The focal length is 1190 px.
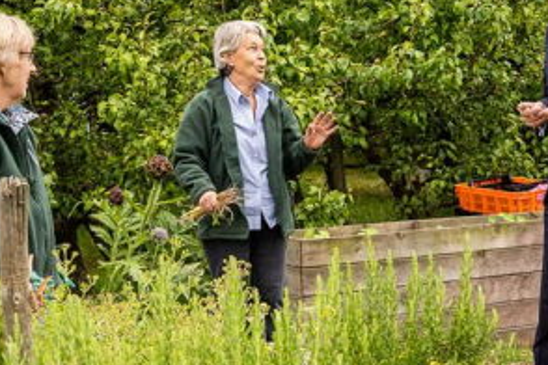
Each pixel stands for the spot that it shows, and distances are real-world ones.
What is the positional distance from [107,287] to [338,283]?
3.49m

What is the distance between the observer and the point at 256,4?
7.73 metres

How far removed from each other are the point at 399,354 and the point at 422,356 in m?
0.05

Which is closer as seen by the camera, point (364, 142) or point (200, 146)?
point (200, 146)

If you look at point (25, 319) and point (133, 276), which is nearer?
point (25, 319)

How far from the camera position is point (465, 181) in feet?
27.3

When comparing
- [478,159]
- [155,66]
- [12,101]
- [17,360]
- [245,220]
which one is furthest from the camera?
[478,159]

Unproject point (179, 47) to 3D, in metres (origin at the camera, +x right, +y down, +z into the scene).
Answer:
(-0.57, -0.82, 7.38)

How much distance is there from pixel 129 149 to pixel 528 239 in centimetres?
234

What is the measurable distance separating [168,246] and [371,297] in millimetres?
3603

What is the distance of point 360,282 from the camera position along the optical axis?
242 inches

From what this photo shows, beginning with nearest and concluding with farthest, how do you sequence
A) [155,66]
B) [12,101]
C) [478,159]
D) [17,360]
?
[17,360]
[12,101]
[155,66]
[478,159]

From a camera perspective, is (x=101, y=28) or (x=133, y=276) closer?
(x=133, y=276)

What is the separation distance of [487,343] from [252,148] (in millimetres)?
2637

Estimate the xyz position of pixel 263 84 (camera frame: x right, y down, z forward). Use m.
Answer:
(-0.04, -0.43, 5.24)

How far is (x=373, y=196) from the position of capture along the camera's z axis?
1231cm

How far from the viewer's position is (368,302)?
267 cm

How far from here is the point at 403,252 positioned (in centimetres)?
629

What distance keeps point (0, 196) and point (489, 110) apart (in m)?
5.99

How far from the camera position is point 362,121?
8221 mm

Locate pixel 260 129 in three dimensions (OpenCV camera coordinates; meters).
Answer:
(-0.06, -0.23, 5.15)

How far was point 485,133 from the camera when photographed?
8.33 m

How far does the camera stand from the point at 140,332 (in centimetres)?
266
